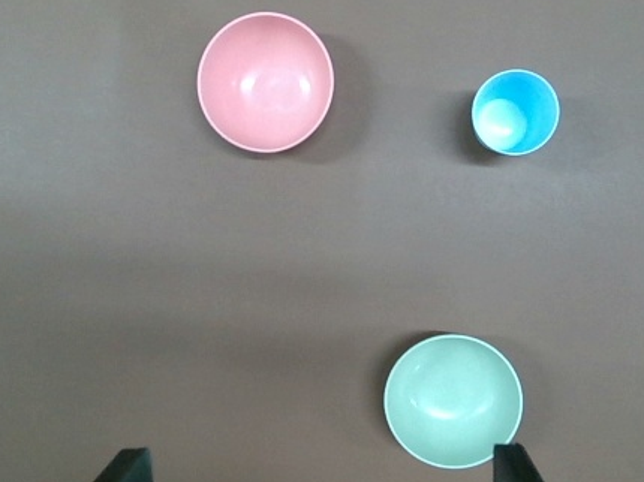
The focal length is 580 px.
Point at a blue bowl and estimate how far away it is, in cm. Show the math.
Location: (514, 105)
Opposite edges: (472, 112), (559, 112)
Apparent size = 559 − 472 = 87 px
Real size ≈ 8.4 cm
Distance = focal length × real size / apparent size = 580 × 8.4 / 87 = 56.0 cm
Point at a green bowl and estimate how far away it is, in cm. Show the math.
Location: (454, 389)
Opposite edges: (385, 401), (521, 401)
Apparent size = 521 − 385 = 136 px
Real size ≈ 13.7 cm
Distance = focal length × real size / apparent size = 580 × 13.7 / 136 = 58.4 cm
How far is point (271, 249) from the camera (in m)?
0.629
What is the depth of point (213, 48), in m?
0.577
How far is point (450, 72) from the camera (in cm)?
60.3
